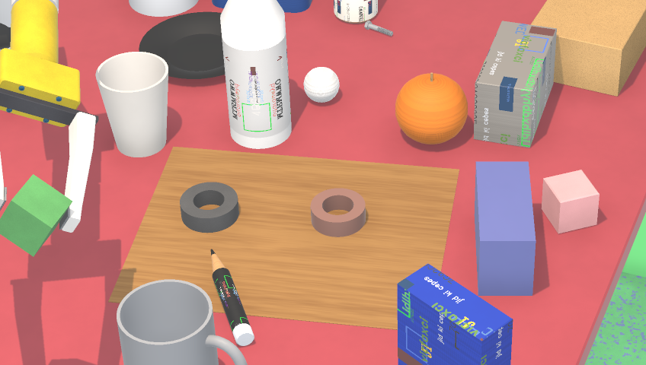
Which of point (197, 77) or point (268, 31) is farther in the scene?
point (197, 77)

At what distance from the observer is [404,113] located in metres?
1.676

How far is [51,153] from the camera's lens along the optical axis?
1.722 metres

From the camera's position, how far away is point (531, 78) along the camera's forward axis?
5.474 ft

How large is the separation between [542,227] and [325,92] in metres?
0.307

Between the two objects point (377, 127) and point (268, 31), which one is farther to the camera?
point (377, 127)

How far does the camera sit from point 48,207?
1.279 meters

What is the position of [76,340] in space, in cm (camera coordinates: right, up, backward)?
(-23.1, -14.8, -149.0)

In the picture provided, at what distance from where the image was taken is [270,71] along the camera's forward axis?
1658 millimetres

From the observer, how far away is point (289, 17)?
1.921 m

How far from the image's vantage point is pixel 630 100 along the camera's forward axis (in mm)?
1760

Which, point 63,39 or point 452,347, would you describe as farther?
point 63,39

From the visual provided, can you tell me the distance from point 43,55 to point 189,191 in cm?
28.8

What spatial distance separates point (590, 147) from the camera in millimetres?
1695

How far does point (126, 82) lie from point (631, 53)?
56.2cm

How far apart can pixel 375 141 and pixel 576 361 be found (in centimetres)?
38.6

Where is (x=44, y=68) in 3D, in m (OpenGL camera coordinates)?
(-0.242, 0.099, -1.382)
